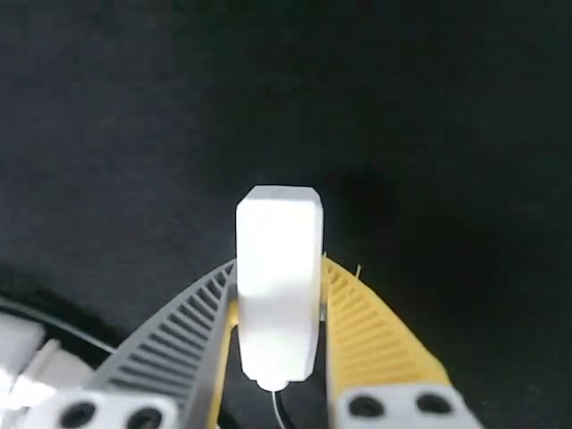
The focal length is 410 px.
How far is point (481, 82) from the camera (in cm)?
12.0
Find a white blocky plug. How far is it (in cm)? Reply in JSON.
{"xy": [278, 236], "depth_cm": 10.3}
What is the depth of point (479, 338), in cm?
14.6
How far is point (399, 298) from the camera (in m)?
0.142
